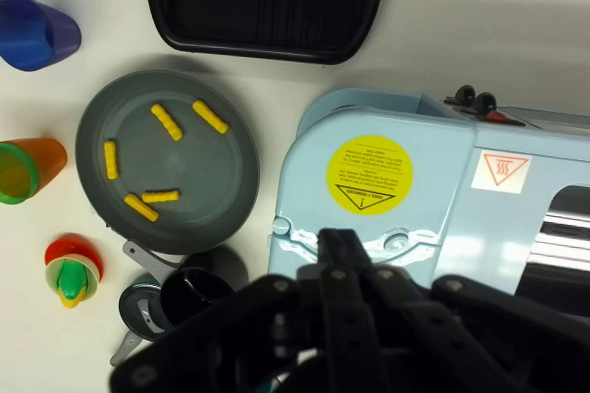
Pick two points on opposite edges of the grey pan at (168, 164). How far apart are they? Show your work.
True span ≈ 25.5 cm
Edge pixels: (76, 162), (258, 162)
Span in pixels = 258 - 76 = 182 px
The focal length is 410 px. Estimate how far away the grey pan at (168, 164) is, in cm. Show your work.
Distance from the camera = focal length · true span / span in pixels = 410 · 25.5 / 182 = 57.4 cm
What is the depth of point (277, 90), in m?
0.51
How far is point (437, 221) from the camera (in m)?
0.33
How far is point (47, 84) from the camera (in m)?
0.56
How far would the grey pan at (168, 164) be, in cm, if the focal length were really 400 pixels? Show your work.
Distance from the camera = focal length · true span / span in pixels = 400 · 25.5 / 182 = 56.0 cm
